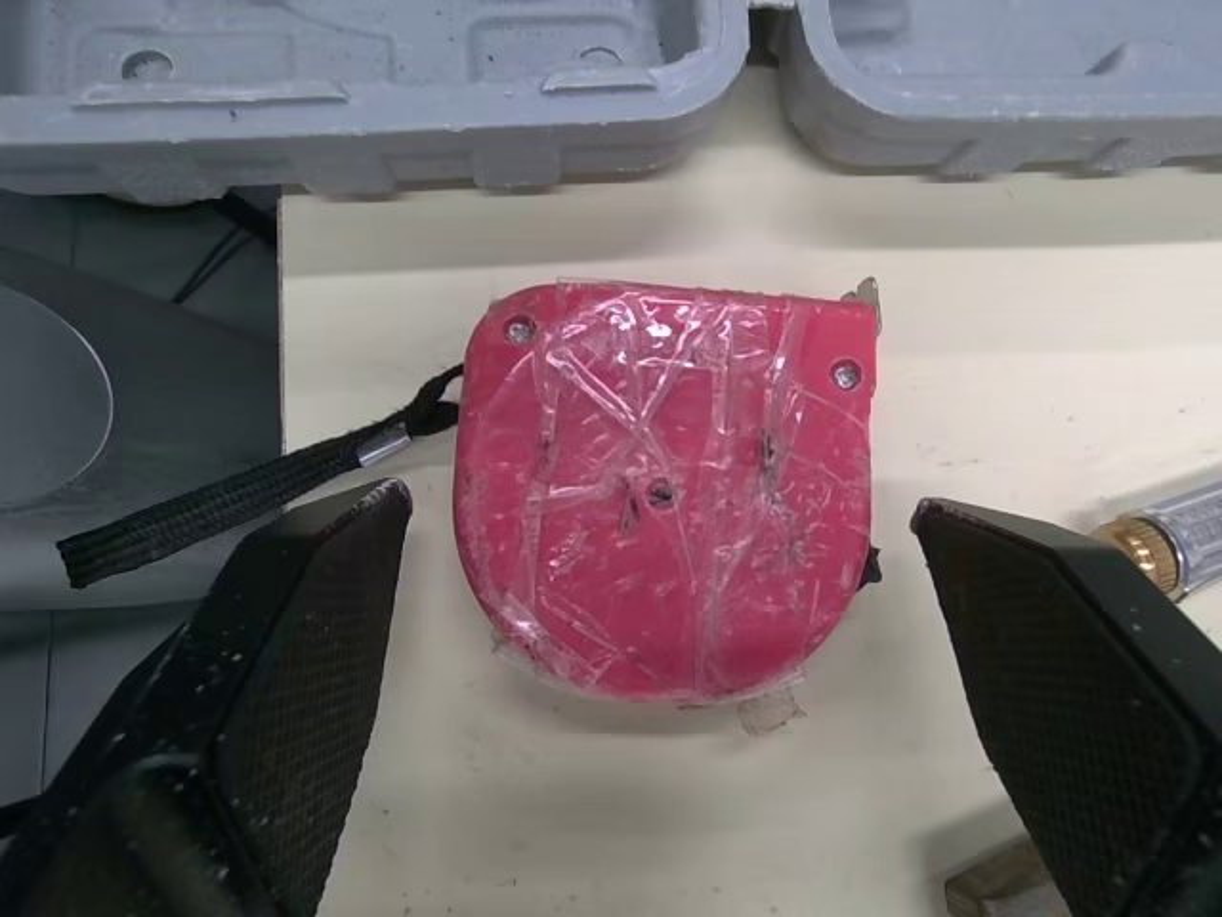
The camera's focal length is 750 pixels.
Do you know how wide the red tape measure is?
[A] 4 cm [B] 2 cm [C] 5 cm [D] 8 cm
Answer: C
